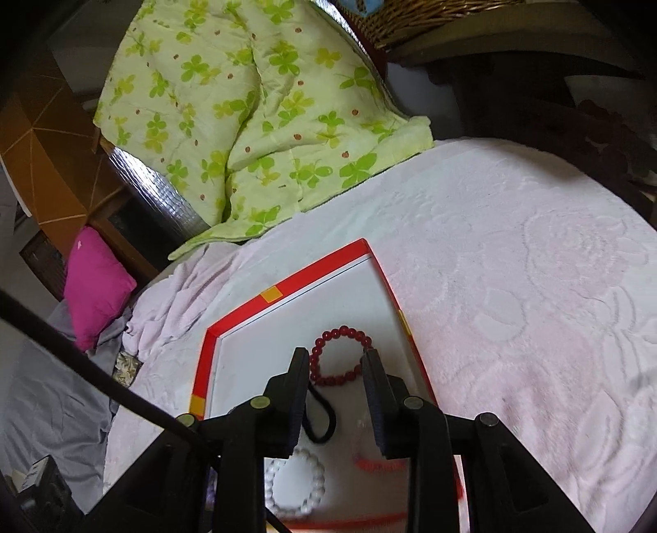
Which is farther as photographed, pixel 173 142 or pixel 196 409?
pixel 173 142

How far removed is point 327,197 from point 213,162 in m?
0.423

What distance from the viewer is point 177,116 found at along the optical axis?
552mm

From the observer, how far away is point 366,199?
422 mm

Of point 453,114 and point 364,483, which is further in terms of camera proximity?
point 453,114

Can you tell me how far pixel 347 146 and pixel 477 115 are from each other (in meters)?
0.534

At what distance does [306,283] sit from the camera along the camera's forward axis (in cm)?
31.1

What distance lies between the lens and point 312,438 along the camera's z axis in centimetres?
18.4

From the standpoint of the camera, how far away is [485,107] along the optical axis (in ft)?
1.862

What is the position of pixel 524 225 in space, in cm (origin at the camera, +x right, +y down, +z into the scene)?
(21.0, -6.9, 21.1)

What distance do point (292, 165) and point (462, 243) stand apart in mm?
519

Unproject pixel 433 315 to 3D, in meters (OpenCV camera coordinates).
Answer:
(0.089, 0.024, 0.213)

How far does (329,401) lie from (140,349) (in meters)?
0.647

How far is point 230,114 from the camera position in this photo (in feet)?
1.846

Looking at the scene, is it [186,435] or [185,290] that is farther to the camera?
[185,290]

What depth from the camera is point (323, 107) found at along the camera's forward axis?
55.7 centimetres

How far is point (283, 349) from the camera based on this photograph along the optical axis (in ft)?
0.883
